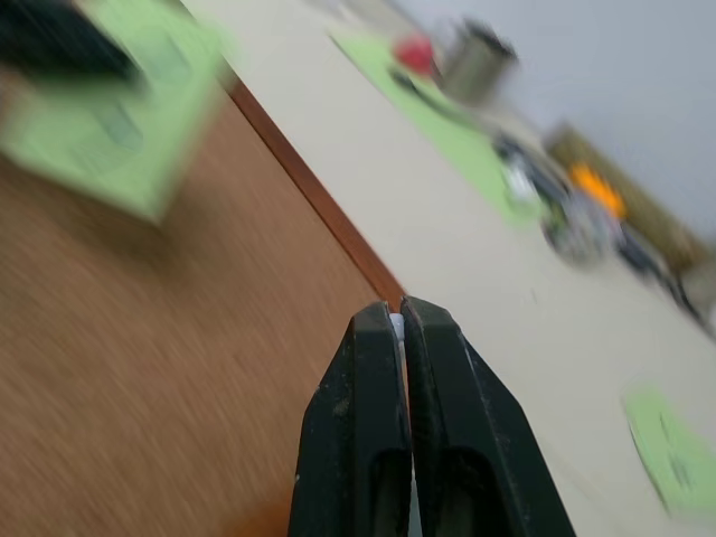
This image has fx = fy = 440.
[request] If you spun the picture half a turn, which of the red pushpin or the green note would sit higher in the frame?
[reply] the green note
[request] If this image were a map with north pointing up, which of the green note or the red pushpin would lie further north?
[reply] the red pushpin
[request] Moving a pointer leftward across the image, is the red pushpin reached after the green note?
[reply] no
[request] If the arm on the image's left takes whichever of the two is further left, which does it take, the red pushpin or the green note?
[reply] the green note
